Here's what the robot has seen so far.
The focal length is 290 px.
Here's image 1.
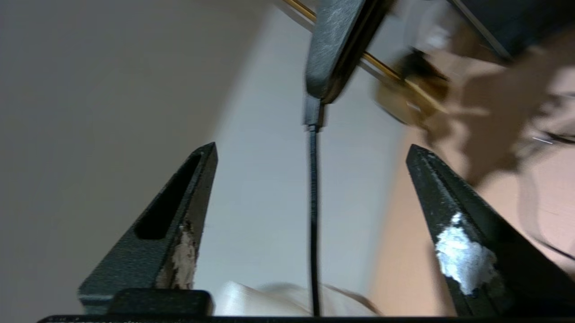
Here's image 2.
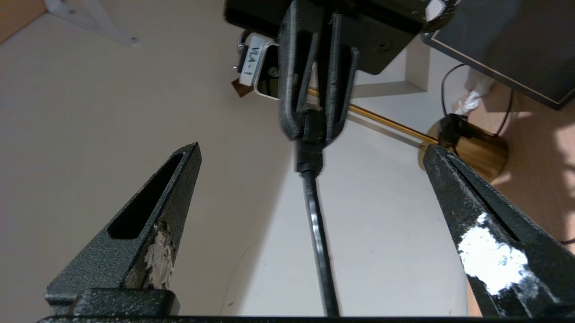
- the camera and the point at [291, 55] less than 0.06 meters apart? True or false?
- False.
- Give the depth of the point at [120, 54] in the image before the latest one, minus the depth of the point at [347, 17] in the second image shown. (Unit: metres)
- 0.267 meters.
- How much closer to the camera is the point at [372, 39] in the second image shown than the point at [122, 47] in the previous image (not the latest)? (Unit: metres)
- 0.256 meters.
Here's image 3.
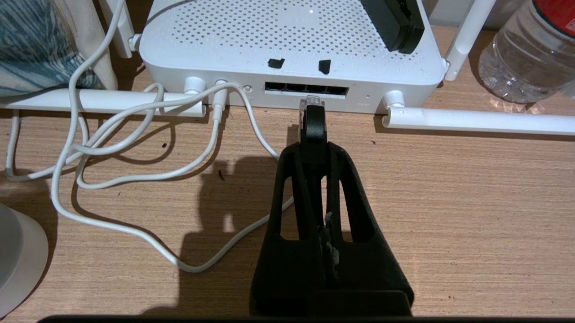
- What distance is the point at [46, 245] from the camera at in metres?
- 0.149 meters.
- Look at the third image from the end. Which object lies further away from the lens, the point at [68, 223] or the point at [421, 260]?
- The point at [421, 260].
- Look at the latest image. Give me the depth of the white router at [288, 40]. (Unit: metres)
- 0.190 meters.
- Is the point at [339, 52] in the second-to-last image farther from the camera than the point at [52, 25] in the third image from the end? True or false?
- False.
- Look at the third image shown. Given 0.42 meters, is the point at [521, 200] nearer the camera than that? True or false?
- True.
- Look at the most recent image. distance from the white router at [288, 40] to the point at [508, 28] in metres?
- 0.164 meters.
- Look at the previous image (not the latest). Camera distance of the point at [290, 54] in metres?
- 0.140 meters.
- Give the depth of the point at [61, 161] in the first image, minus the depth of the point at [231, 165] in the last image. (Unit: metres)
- 0.186 meters.
